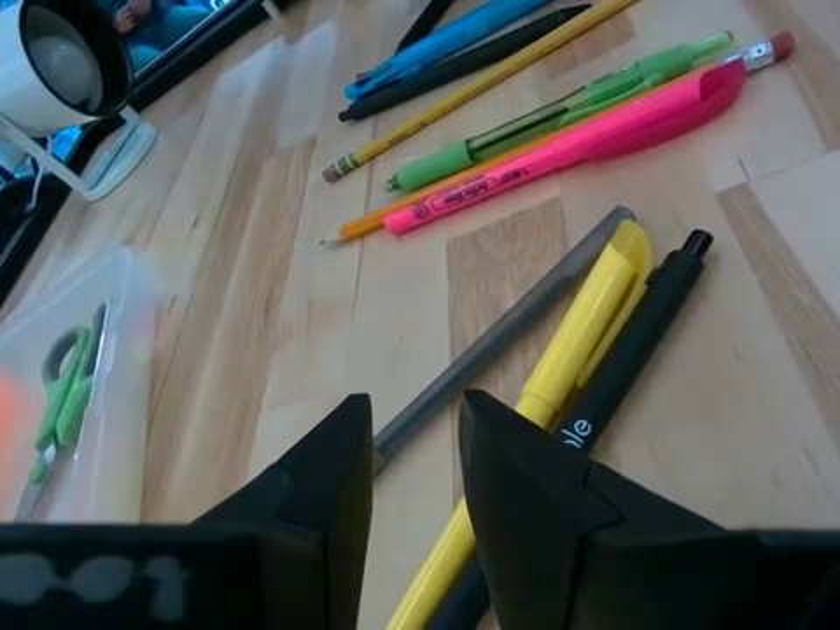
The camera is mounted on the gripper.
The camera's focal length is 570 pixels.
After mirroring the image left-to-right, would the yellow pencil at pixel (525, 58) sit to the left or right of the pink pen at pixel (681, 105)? Right
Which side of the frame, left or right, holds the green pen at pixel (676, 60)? Right
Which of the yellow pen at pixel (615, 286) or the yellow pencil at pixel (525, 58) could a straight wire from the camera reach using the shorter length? The yellow pen
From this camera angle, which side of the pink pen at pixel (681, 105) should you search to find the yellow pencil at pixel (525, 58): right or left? Left
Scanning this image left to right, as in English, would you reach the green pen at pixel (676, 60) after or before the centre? After
